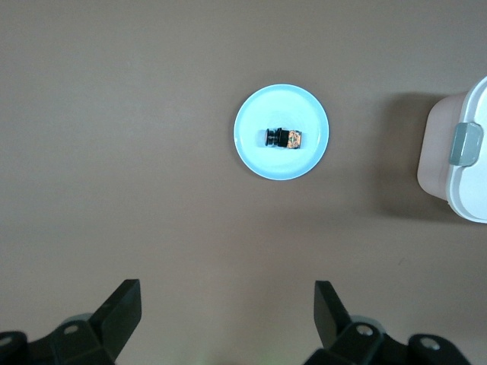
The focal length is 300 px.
Is the orange switch located at (284, 138) inside 0.2 m of the manipulator's finger tips?

No

